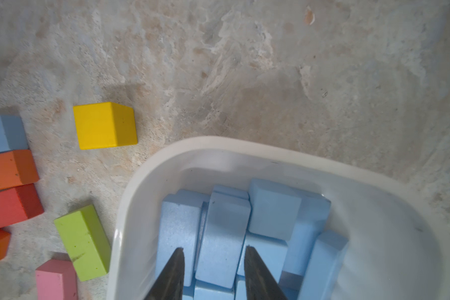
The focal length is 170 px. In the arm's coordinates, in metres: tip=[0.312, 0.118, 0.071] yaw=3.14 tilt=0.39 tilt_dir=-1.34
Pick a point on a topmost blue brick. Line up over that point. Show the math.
Topmost blue brick: pixel (222, 228)
Where the gripper would land: (219, 229)
Gap right in the picture ≈ 0.002 m
Gap up in the picture ≈ 0.001 m
Picture right, in the arm's axes = (cos(yaw), sin(yaw)) = (cos(3.14), sin(3.14)) = (-1.000, 0.002)
Picture up, in the arm's axes = (-sin(yaw), cos(yaw)) = (-0.002, -1.000)
Move = gap right · picture right + gap up · picture up = 0.002 · (-1.000, 0.002) + 0.001 · (-0.002, -1.000) = (-0.002, -0.001) m
New position = tip + move = (0.312, 0.118) + (-0.002, -0.001) = (0.310, 0.117) m
Distance to move = √((-0.002)² + (-0.001)²) = 0.002 m
Lined up to begin with (within 0.02 m)? 0.002 < 0.02, so yes
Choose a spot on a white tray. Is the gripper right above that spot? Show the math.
White tray: pixel (142, 180)
Where the gripper would land: (219, 229)
Gap right in the picture ≈ -0.037 m
Gap up in the picture ≈ 0.041 m
Picture right, in the arm's axes = (cos(yaw), sin(yaw)) = (cos(3.14), sin(3.14)) = (-1.000, 0.002)
Picture up, in the arm's axes = (-sin(yaw), cos(yaw)) = (-0.002, -1.000)
Move = gap right · picture right + gap up · picture up = -0.037 · (-1.000, 0.002) + 0.041 · (-0.002, -1.000) = (0.037, -0.041) m
New position = tip + move = (0.312, 0.118) + (0.037, -0.041) = (0.349, 0.077) m
Distance to move = √(0.037² + (-0.041)²) = 0.055 m
Lined up (within 0.02 m)? 0.055 ≥ 0.02, so no
